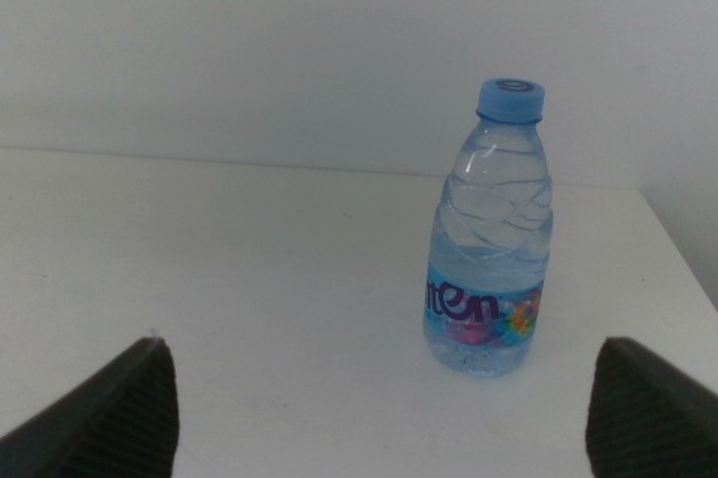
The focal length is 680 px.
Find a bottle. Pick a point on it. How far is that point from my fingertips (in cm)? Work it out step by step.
Where the fingertips would meet: at (386, 387), depth: about 11.9 cm
Bottle: at (493, 212), depth: about 34.6 cm
Ahead = object depth - fingertip depth = 34.6 - 11.9 = 22.7 cm
Right of the fingertips: about 6.7 cm
Down from the fingertips: about -2.8 cm
Total distance = sqrt(ahead^2 + right^2 + down^2) = sqrt(22.7^2 + 6.7^2 + (-2.8)^2) = 23.8 cm
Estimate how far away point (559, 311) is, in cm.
45.3
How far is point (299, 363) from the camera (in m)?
0.39
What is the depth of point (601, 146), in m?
0.62
